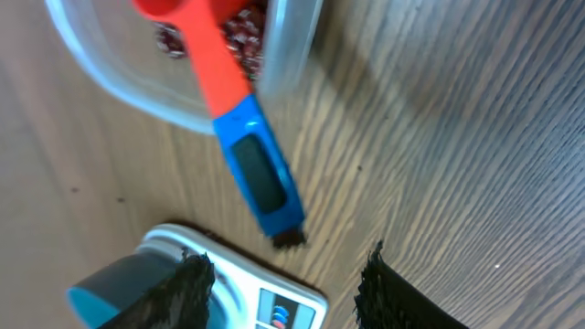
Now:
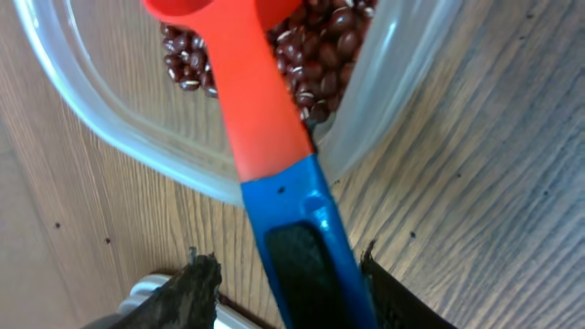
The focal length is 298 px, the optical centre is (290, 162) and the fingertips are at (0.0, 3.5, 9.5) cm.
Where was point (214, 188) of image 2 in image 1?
[197, 124]
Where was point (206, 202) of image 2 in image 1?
[200, 157]
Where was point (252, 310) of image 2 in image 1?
[245, 247]
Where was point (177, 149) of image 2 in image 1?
[172, 101]
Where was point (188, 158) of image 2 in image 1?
[180, 107]
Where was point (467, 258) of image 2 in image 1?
[400, 183]
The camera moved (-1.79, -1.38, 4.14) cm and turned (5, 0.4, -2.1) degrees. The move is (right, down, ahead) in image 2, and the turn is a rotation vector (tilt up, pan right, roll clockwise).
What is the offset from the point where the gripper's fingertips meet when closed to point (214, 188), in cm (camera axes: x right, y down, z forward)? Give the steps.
Match in image 1: (197, 124)
Lens distortion: small
Corrected for the turn = (197, 124) rotated by (-5, -0.4, 2.1) degrees = (196, 147)
Shift in y = 147 - 188 = -41 px
Pixels from centre = 147 - 162 = -15 px
Depth = (focal length × move down - pixels from centre × move ahead) / shift = (298 × (-1.38) - (-15) × 4.14) / (-41) = (-411.24 - (-62.1)) / (-41) = -349.14 / (-41) = 8.5 cm
Right of the camera = (x - centre x) × depth / focal length = (214 - 290) × 8.5 / 298 = -2.2 cm
Down from the camera = (y - centre y) × depth / focal length = (188 - 162) × 8.5 / 298 = 0.7 cm
From the fingertips = (right, down, depth) - fingertips = (-2.2, 0.7, 8.5) - (0.0, 3.5, 9.5) = (-2.2, -2.8, -1.0) cm
Between the fingers? no
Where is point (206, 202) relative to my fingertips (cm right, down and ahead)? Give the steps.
Match in image 1: (200, 157)
Lens distortion: small
Corrected for the turn = (200, 157) rotated by (-5, -0.4, 2.1) degrees = (197, 180)
Shift in y = 180 - 202 = -22 px
Pixels from centre = 180 - 162 = 18 px
Depth = (focal length × move down - pixels from centre × move ahead) / shift = (298 × (-1.38) - 18 × 4.14) / (-22) = (-411.24 - 74.52) / (-22) = -485.76 / (-22) = 22.1 cm
Right of the camera = (x - centre x) × depth / focal length = (206 - 290) × 22.1 / 298 = -6.2 cm
Down from the camera = (y - centre y) × depth / focal length = (202 - 162) × 22.1 / 298 = 3.0 cm
From the fingertips = (right, down, depth) - fingertips = (-6.2, 3.0, 22.1) - (0.0, 3.5, 9.5) = (-6.2, -0.5, 12.6) cm
Between the fingers? no
